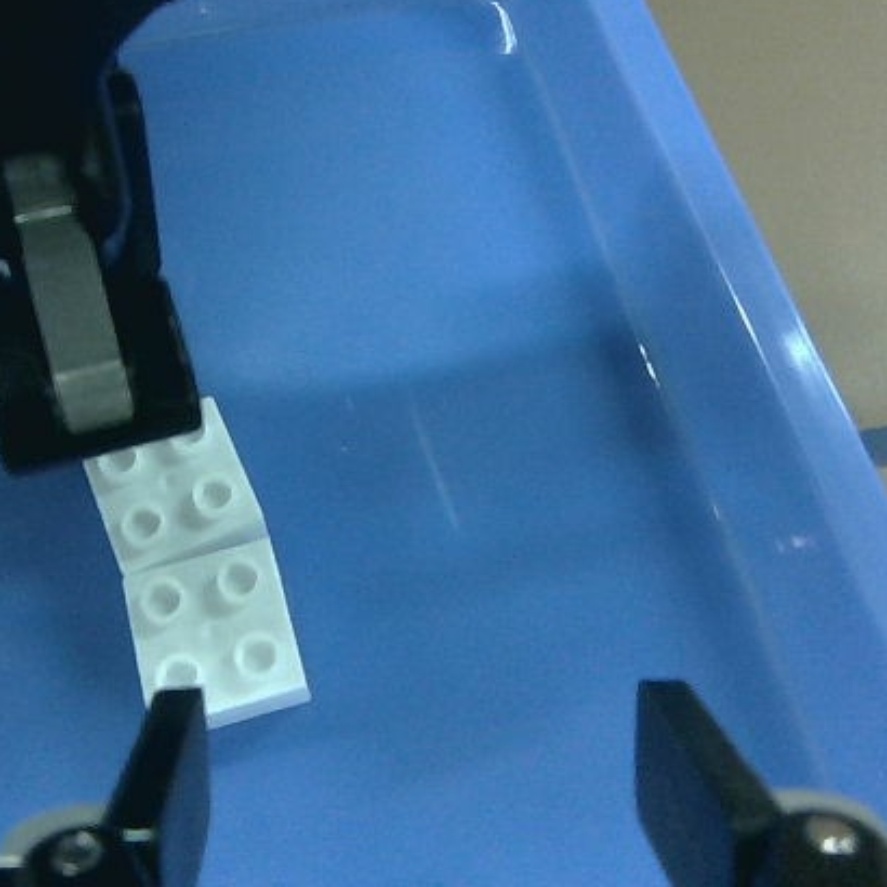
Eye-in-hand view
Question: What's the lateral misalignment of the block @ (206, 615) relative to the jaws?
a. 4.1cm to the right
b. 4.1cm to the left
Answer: b

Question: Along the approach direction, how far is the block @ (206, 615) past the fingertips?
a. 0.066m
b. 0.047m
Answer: b

